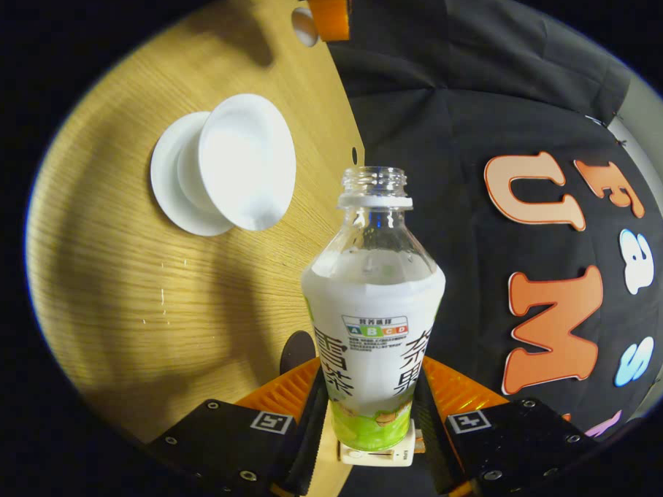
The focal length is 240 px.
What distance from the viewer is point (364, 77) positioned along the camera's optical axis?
0.597 metres

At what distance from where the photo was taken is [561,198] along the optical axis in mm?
391

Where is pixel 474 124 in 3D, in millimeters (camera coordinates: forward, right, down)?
(536, 423, -452)

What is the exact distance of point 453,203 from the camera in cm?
51.8

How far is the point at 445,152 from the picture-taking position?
1.825 feet

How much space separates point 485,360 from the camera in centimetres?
37.1

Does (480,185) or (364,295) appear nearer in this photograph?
(364,295)

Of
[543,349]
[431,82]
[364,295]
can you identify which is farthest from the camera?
[431,82]

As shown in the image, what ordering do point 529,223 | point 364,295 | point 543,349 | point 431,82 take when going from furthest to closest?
point 431,82, point 529,223, point 543,349, point 364,295

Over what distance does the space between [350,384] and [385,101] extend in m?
0.861

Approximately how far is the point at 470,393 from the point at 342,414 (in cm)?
7.0

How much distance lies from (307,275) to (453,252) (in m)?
0.501

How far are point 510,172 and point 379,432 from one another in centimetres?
69.3

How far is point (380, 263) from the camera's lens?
0.073 m

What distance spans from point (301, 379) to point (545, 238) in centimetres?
60.7

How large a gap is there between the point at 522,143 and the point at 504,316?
57.8cm

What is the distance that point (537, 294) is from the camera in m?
0.361

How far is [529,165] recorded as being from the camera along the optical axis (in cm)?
45.0

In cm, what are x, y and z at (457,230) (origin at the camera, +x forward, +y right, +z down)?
(50.0, 29.7, -5.2)

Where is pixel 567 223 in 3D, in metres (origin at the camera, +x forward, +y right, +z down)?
(0.366, 0.593, -0.081)

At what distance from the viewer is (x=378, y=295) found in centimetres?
6.6

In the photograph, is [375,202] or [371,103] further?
[371,103]

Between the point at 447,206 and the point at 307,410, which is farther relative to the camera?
the point at 447,206
